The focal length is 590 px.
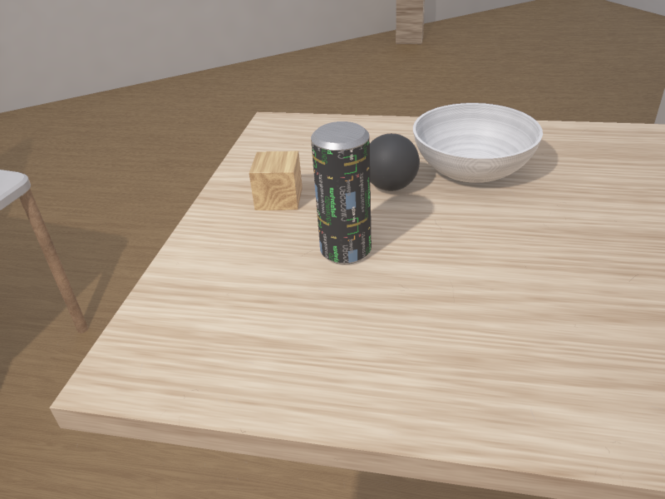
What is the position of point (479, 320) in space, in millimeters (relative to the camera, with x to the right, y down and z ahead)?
(129, 63, 517)

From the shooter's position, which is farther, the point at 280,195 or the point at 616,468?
the point at 280,195

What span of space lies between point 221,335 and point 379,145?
28.3 centimetres

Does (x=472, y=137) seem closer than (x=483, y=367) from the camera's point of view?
No

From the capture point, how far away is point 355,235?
1.862 feet

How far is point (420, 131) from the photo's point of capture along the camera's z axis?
0.73 m

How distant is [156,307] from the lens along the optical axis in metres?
0.55

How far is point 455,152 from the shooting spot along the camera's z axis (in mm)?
756

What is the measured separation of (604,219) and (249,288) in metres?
0.38

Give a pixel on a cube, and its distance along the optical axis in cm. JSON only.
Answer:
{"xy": [276, 180], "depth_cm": 65.4}

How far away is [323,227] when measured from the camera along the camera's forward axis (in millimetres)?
570

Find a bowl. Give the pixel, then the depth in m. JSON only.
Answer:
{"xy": [476, 140], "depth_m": 0.762}

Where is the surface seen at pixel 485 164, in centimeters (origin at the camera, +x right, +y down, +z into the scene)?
(16.7, -9.4, 64.5)

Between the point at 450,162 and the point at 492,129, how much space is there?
13.6 cm

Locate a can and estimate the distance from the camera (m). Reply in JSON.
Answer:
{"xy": [342, 190], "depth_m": 0.535}

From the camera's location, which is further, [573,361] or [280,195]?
[280,195]

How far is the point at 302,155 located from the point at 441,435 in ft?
1.50

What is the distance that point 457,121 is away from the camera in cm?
76.3

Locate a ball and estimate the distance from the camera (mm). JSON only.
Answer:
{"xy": [392, 161], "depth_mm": 653}

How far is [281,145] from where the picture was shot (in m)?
0.81

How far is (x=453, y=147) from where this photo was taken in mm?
759
